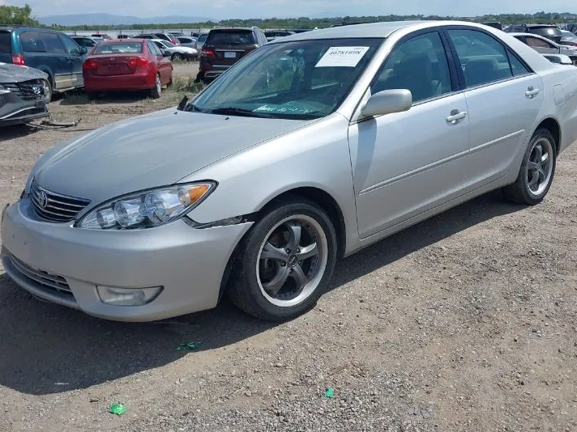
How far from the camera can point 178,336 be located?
3.53m

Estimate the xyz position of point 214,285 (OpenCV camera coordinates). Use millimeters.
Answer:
(-396, 369, 3310)

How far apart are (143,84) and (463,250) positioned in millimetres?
10466

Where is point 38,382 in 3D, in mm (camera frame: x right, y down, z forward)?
(-1245, 829, 3109)

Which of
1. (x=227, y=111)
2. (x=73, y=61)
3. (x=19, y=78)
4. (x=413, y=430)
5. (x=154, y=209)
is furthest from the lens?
(x=73, y=61)

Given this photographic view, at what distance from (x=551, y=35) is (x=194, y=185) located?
24.9 m

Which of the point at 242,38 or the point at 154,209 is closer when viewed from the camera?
the point at 154,209

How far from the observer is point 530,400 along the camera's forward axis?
287 cm

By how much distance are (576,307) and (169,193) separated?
2.50 m

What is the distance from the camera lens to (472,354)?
10.7 feet

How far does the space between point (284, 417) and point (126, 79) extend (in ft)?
38.9

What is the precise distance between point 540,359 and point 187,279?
1871mm

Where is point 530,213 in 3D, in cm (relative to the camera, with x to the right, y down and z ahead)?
(214, -2, 545)

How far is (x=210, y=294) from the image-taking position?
3322 mm

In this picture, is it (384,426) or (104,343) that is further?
(104,343)

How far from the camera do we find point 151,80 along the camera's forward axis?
13.8 metres

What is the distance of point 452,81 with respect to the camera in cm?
459

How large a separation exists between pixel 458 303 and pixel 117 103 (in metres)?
11.1

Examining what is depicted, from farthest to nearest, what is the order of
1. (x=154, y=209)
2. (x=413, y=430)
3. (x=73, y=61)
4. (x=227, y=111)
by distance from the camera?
(x=73, y=61) → (x=227, y=111) → (x=154, y=209) → (x=413, y=430)

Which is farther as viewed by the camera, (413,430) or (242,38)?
(242,38)

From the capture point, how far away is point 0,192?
6.45 metres

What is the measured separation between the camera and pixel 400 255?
15.1ft

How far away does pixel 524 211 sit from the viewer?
5517 mm
